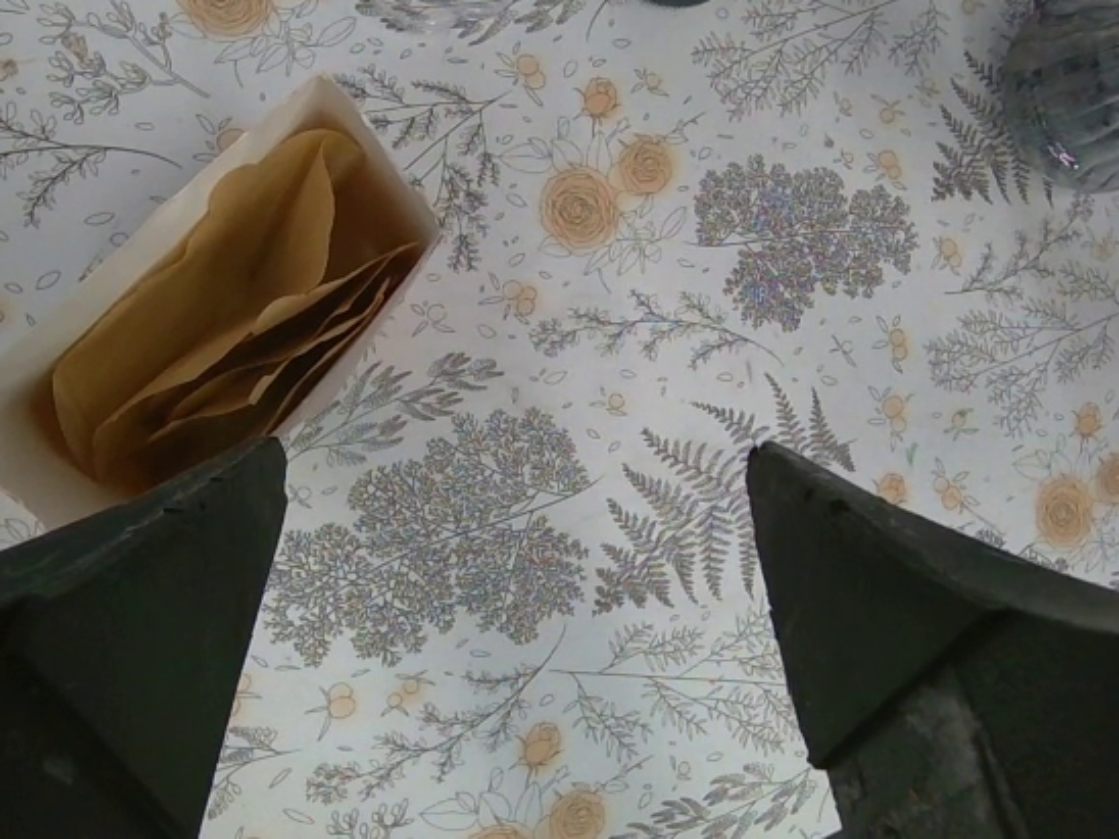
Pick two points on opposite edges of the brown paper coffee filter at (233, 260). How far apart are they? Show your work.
Real span: about 12.5 cm
Edge pixels: (55, 408), (362, 155)
Apparent span = sqrt((362 - 55)^2 + (408 - 155)^2) = 398 px
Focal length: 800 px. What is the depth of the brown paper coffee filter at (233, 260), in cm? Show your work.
Depth = focal length * real span / apparent span = 800 * 12.5 / 398 = 25.1 cm
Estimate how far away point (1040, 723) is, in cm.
6.6
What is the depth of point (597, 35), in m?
0.386
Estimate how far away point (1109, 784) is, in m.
0.061
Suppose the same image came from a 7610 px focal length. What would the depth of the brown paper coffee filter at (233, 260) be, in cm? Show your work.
Depth = focal length * real span / apparent span = 7610 * 12.5 / 398 = 239.0 cm
